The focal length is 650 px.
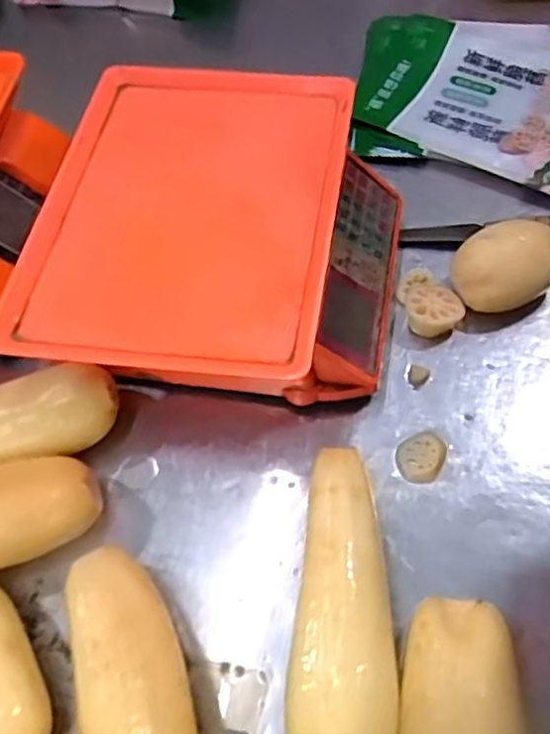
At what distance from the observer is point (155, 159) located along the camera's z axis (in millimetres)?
542

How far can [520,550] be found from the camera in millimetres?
499

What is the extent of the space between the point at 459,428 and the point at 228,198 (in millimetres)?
270

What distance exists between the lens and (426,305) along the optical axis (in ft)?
1.831

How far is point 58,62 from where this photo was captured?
0.825m

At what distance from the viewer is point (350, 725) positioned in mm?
413

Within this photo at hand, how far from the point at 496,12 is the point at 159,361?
0.584 metres

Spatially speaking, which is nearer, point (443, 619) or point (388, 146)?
point (443, 619)

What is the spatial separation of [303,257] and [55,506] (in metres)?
0.255

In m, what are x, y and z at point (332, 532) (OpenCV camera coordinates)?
(0.043, 0.115, 0.474)

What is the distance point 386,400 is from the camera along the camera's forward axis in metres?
0.559

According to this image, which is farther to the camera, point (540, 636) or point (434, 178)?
point (434, 178)

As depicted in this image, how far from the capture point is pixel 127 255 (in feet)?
1.673

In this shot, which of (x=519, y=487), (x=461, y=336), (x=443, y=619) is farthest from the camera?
(x=461, y=336)

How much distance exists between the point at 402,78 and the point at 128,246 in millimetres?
372

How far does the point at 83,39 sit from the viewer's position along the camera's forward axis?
0.803m

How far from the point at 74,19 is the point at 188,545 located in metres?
0.651

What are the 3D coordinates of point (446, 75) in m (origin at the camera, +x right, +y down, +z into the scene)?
(0.188, -0.321, 0.666)

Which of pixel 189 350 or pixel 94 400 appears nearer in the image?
pixel 189 350

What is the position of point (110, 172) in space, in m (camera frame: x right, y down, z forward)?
(-0.135, -0.164, 0.544)

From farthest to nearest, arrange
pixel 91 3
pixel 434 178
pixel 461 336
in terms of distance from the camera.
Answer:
1. pixel 91 3
2. pixel 434 178
3. pixel 461 336

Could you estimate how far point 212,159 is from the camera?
53.6 cm

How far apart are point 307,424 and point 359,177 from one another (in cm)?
22.5
